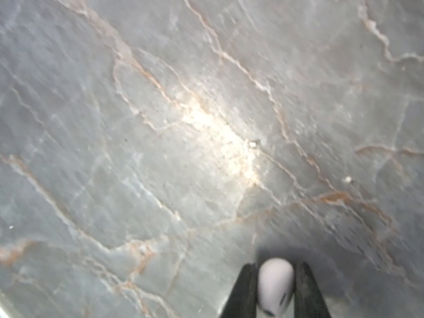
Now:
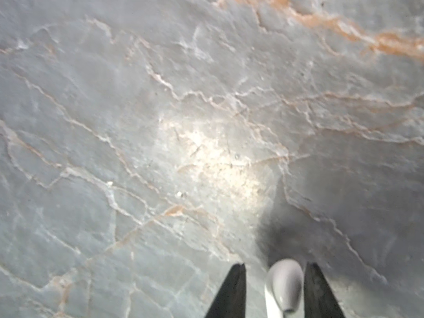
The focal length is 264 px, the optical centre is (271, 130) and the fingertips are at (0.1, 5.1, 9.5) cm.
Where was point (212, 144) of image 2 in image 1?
[420, 129]
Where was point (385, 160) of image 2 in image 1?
out of view
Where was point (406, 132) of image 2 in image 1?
out of view
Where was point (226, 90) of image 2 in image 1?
out of view
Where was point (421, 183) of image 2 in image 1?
out of view
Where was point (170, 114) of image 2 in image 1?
[372, 77]
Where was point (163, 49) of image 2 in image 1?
out of view
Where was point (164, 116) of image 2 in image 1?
[363, 78]
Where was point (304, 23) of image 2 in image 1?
out of view
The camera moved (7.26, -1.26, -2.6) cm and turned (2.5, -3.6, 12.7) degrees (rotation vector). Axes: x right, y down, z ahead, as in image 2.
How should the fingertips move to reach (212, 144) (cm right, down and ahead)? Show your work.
Same point in image 1: (420, 129)
Lens distortion: small
Without the rotation = (420, 129) rotated by (-2.5, 3.6, -12.7) degrees = (439, 105)
Parallax in x = 439 - 212 = 227 px
Pixels from centre = 439 - 271 = 168 px
Depth = (focal length * move right - pixels from centre * move ahead) / parallax = (264 * 7.26 - 168 * (-2.6)) / 227 = (1916.64 - (-436.8)) / 227 = 2353.44 / 227 = 10.4 cm
Right of the camera = (x - centre x) * depth / focal length = (212 - 271) * 10.4 / 264 = -2.3 cm
Down from the camera = (y - centre y) * depth / focal length = (144 - 130) * 10.4 / 264 = 0.6 cm
Offset = (right, down, depth) - fingertips = (-2.3, 0.6, 10.4) - (0.1, 5.1, 9.5) = (-2.4, -4.5, 0.9) cm
Between the fingers? no
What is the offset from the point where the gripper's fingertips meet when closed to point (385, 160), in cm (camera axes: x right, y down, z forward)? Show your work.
Same point in image 1: out of view, so can't triangulate
Depth by eye ≈ 9.1 cm
Right of the camera = (x - centre x) * depth / focal length = (385 - 271) * 9.1 / 264 = 3.9 cm
Down from the camera = (y - centre y) * depth / focal length = (160 - 130) * 9.1 / 264 = 1.0 cm
Offset = (right, down, depth) - fingertips = (3.9, 1.0, 9.1) - (0.1, 5.1, 9.5) = (3.8, -4.1, -0.4) cm
Between the fingers? no
